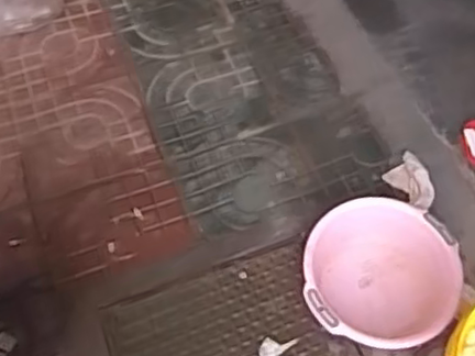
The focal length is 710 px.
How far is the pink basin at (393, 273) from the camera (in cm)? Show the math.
Opposite edges: (302, 271), (464, 271)
Real size ~ 33.2 cm
Size in the image = 464 - 302 = 162 px
Distance from the camera = focal length * real size / size in the image = 710 * 33.2 / 162 = 145.5 cm
